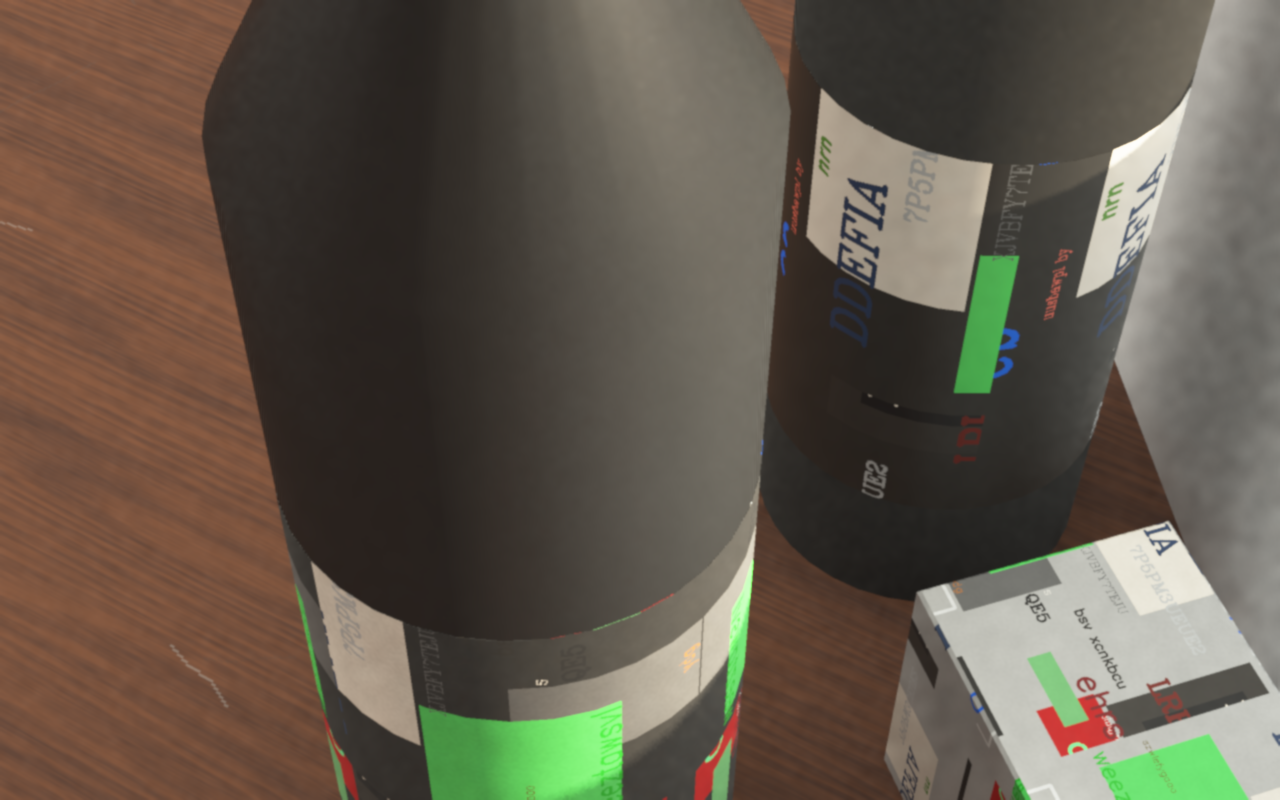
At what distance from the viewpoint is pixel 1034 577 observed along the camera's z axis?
435 mm

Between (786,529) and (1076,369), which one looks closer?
(1076,369)

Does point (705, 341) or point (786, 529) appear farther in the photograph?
point (786, 529)

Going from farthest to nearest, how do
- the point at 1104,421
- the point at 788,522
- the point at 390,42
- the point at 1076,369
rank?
the point at 1104,421
the point at 788,522
the point at 1076,369
the point at 390,42

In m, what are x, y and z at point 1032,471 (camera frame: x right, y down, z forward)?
(0.097, 0.018, 0.485)

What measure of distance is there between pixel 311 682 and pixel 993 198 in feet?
0.71

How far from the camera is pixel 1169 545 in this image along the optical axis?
1.447 feet

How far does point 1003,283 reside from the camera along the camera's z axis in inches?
16.86

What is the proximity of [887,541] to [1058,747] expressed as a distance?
10.5 cm

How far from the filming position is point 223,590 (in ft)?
1.71

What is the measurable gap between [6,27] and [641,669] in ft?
1.42

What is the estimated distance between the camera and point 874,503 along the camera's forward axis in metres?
0.49

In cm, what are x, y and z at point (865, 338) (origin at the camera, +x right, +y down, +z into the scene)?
(5.2, -1.4, 45.3)

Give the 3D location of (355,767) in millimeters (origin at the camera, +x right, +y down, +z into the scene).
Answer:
(-56, 72, 385)

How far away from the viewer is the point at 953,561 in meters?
0.51

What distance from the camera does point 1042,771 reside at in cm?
40.3

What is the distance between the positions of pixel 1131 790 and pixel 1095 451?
0.17 meters

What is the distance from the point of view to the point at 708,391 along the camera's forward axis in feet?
0.98

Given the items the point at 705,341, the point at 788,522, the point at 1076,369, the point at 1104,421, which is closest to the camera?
the point at 705,341

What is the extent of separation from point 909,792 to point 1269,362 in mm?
134

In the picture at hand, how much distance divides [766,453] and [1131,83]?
0.551 feet

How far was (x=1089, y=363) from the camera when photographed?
46.4 centimetres

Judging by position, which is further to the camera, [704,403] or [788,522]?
[788,522]
